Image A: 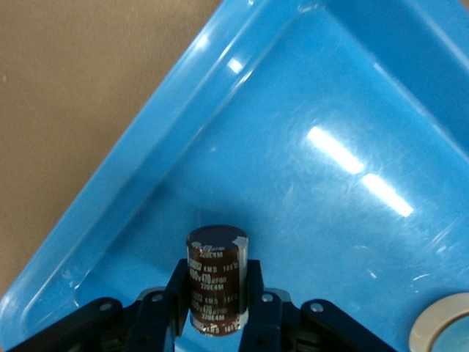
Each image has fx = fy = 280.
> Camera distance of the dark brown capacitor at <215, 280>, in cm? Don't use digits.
thirteen centimetres
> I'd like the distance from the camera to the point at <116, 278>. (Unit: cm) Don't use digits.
seventeen centimetres
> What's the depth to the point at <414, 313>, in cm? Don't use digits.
eighteen centimetres
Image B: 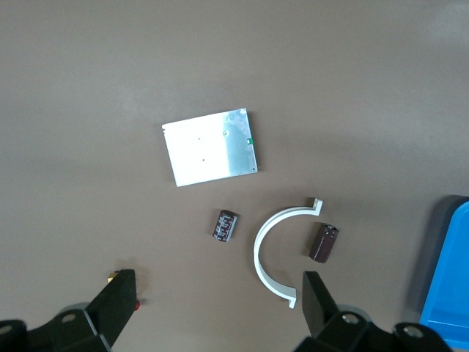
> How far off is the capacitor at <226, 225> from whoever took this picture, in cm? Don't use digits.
forty-seven centimetres
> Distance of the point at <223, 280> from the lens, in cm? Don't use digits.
fifty-two centimetres
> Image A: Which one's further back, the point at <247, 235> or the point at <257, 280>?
the point at <247, 235>
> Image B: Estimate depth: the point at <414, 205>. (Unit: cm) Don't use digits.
forty-seven centimetres
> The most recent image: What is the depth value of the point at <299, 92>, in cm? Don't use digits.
forty-five centimetres
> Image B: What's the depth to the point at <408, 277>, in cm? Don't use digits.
fifty centimetres
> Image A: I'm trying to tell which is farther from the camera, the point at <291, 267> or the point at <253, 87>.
the point at <291, 267>
